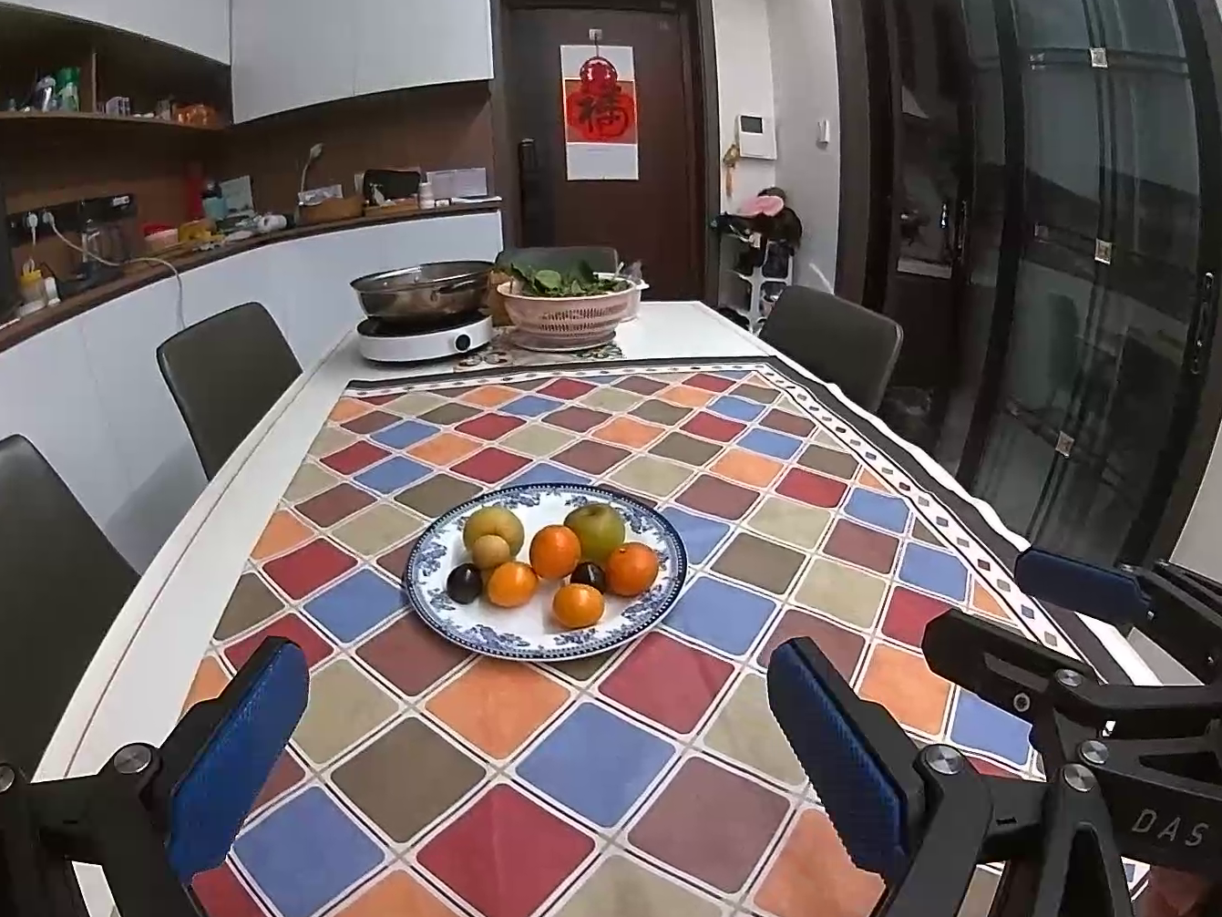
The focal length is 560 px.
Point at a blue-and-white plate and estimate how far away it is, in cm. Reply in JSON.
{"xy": [521, 634], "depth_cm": 36.9}
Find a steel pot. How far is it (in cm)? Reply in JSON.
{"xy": [425, 293], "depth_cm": 87.1}
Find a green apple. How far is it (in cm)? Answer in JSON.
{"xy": [597, 527], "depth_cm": 41.9}
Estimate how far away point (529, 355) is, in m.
0.951
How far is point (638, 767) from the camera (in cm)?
28.2
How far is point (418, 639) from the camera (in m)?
0.380
